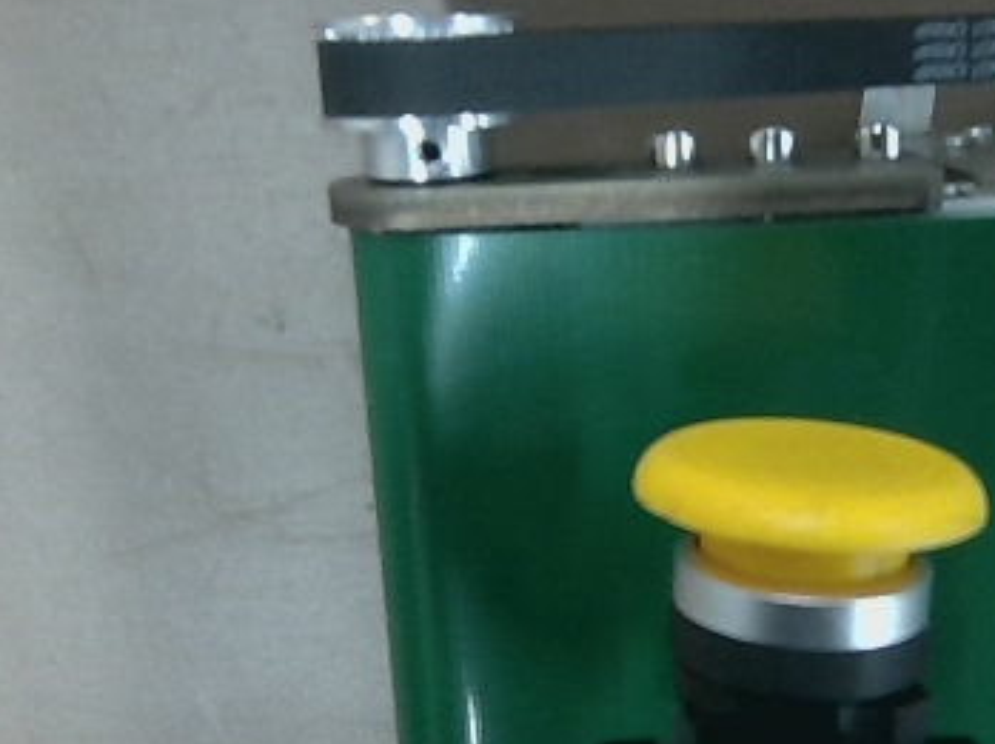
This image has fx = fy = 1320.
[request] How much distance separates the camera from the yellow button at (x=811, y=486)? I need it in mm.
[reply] It's roughly 140 millimeters from the lens.
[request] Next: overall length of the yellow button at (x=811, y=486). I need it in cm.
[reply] I'd say 3.8 centimeters.
